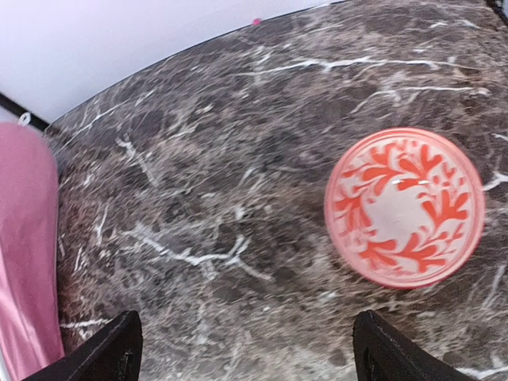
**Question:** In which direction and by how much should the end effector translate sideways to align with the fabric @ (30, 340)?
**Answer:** 30.6 centimetres to the left

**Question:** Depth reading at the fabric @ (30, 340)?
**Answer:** 25.9 centimetres

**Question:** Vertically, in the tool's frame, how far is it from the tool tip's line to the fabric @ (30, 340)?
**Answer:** 21.5 centimetres down

